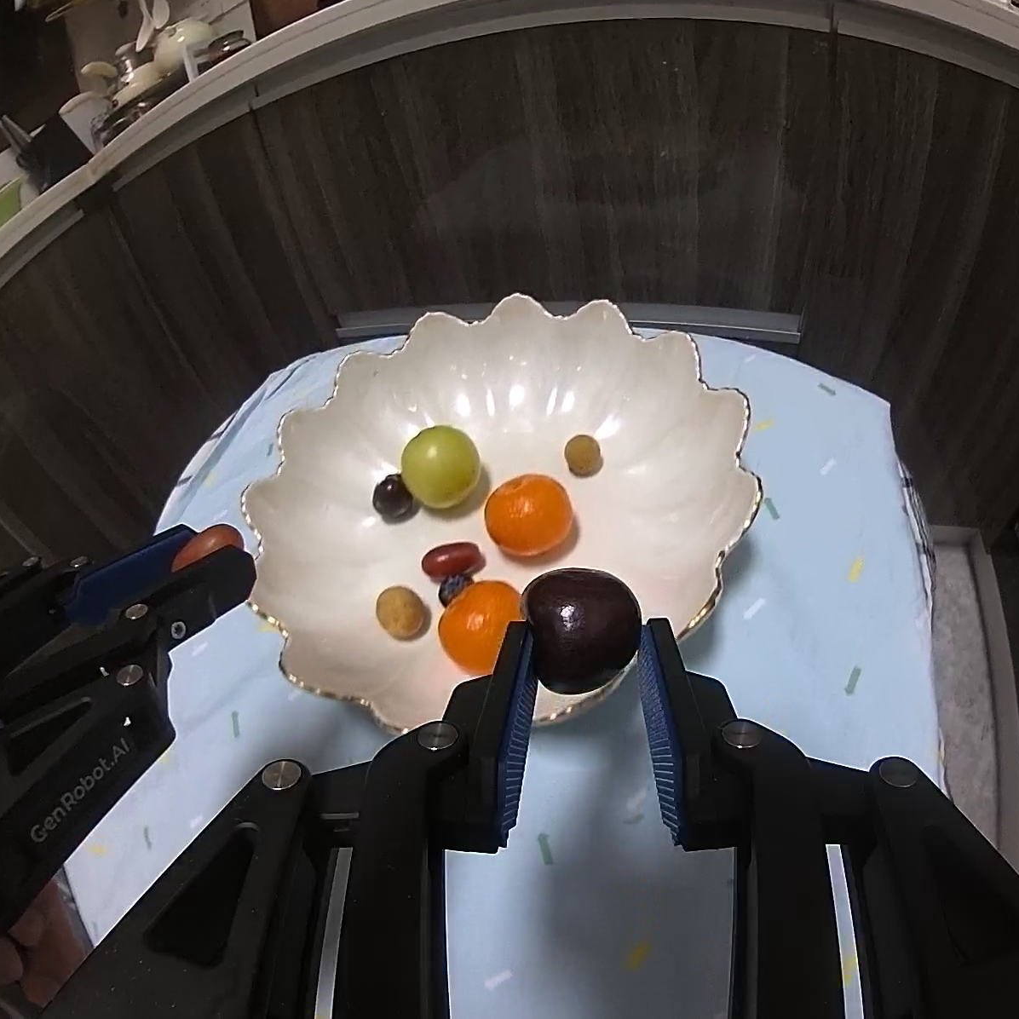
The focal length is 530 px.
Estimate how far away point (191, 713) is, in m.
0.24
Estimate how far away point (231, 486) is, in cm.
36.1
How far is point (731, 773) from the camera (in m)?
0.07
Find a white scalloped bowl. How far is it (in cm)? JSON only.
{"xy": [524, 378], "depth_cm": 35.6}
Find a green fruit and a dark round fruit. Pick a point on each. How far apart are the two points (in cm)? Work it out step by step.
Green fruit: pixel (439, 463), depth ~ 29.3 cm
Dark round fruit: pixel (580, 613), depth ~ 11.4 cm
Offset in the image plane ~ 9.4 cm
Depth offset = 29.3 - 11.4 = 17.9 cm
Total distance = sqrt(offset in the image plane**2 + depth offset**2) = sqrt(9.4**2 + 17.9**2) = 20.2 cm
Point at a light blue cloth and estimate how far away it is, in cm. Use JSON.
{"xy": [590, 920], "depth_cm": 17.6}
